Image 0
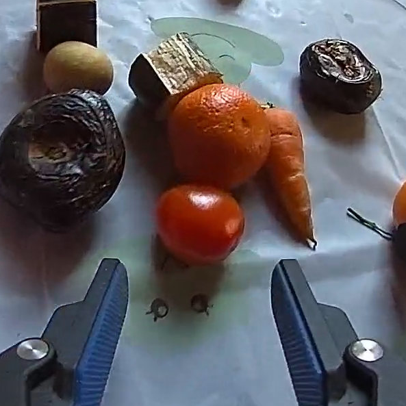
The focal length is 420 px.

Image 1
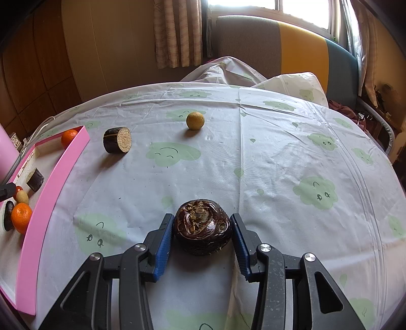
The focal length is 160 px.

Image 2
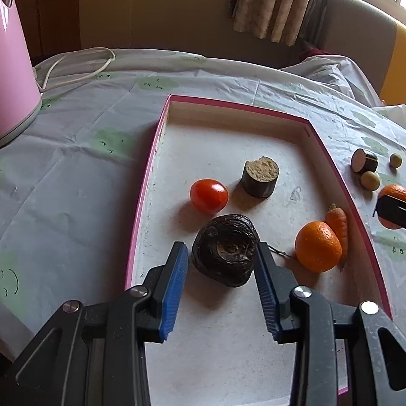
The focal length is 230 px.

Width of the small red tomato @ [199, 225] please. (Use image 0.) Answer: ~30 millimeters
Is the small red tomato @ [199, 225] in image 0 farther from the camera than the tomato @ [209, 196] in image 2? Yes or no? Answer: no
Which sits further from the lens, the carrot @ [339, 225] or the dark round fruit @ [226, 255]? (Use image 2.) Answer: the carrot
